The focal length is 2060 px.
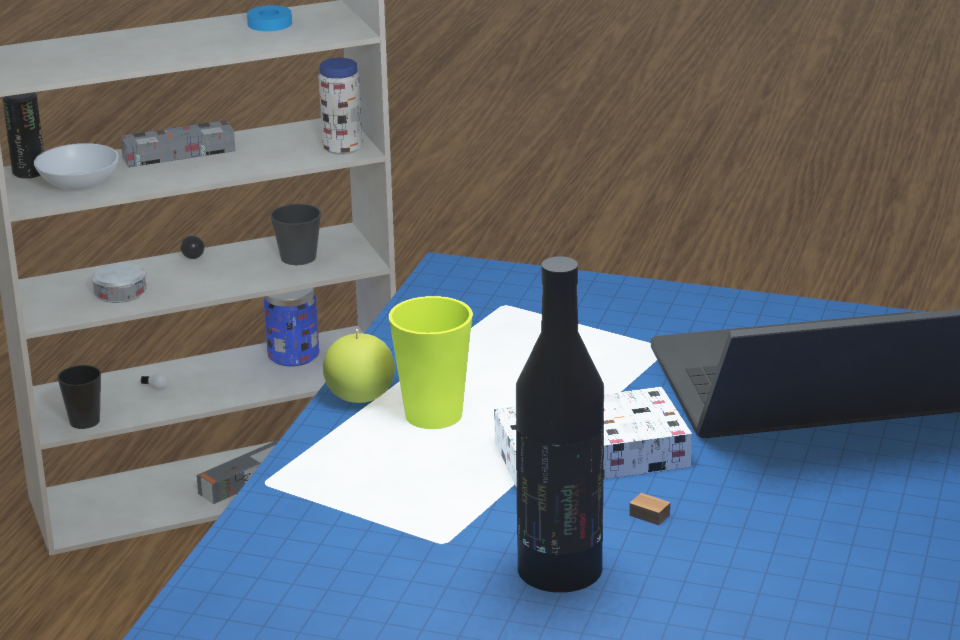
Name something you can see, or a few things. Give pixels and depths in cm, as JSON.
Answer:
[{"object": "cup", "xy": [432, 358], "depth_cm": 201.6}, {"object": "laptop", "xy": [814, 372], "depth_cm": 195.7}]

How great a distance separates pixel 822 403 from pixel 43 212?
152.4 centimetres

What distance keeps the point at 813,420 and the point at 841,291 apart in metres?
2.214

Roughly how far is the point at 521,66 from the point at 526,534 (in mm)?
3739

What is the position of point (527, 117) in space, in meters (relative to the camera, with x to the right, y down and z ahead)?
(0.118, -0.502, 5.108)

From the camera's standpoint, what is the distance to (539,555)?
179.4cm

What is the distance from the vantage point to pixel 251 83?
5.357 meters

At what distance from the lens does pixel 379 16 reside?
3.200 metres

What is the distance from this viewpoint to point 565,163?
484.1 centimetres

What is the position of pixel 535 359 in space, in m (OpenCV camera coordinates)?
(0.047, 0.033, 1.730)

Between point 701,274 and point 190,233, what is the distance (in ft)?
3.696

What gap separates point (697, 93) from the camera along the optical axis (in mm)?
5234

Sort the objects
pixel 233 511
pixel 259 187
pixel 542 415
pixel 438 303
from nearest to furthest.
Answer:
pixel 542 415, pixel 233 511, pixel 438 303, pixel 259 187

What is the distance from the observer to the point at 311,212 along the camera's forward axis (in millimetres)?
3437

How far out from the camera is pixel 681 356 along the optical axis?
7.108 feet

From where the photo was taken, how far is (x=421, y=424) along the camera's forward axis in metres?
2.063

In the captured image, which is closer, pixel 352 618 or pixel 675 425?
pixel 352 618

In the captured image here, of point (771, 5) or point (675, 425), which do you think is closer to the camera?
point (675, 425)
